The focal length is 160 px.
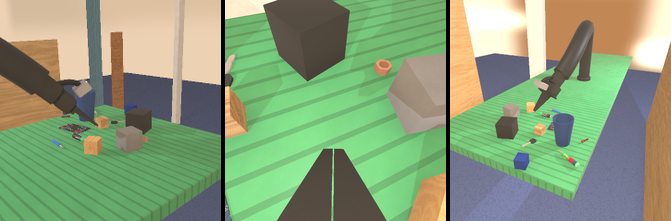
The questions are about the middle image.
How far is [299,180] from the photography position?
4.59 inches

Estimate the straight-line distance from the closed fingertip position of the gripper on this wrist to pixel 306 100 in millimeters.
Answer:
78

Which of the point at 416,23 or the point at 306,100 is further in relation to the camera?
the point at 416,23

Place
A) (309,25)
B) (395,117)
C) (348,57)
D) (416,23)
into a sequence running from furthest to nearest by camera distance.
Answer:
(416,23) > (348,57) > (395,117) > (309,25)

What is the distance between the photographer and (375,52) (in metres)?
0.20

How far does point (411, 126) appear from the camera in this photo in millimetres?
129

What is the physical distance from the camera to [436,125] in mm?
135

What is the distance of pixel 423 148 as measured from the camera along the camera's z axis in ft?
0.44

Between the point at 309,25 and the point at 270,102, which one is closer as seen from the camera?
the point at 309,25

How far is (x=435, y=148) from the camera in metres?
0.13

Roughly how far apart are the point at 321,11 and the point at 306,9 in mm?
13

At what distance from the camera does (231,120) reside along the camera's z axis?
0.376 feet

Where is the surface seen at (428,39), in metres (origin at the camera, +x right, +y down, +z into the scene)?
(0.127, -0.097, 0.217)

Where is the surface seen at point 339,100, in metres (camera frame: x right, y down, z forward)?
(0.004, -0.010, 0.156)

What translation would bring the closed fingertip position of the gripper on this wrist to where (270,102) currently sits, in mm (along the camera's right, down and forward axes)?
(-61, -32, 62)

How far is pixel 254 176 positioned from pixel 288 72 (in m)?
0.11

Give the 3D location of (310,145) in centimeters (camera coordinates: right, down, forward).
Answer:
(-2.1, 2.9, 13.1)

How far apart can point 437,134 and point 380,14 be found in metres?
0.20

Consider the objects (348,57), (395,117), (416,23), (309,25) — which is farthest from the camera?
(416,23)

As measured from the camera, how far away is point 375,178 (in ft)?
0.39

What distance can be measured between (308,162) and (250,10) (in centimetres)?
156.3

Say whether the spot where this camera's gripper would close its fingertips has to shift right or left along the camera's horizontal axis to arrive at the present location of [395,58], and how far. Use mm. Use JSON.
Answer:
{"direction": "right", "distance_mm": 75}

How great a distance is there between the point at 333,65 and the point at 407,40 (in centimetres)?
11.3

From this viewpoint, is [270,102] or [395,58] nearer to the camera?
[270,102]

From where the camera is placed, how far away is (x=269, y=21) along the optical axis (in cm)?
15.2

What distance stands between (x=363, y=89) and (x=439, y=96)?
0.07 meters
